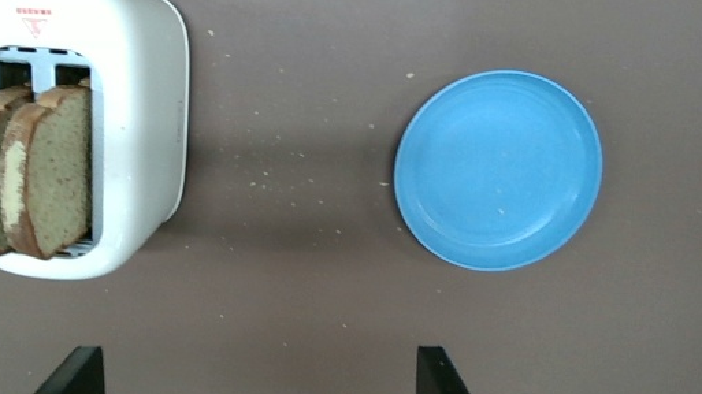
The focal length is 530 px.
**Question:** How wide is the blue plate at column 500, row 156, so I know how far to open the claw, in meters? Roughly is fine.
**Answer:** 0.20 meters

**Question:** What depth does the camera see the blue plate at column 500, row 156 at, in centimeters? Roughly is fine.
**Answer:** 52 centimeters

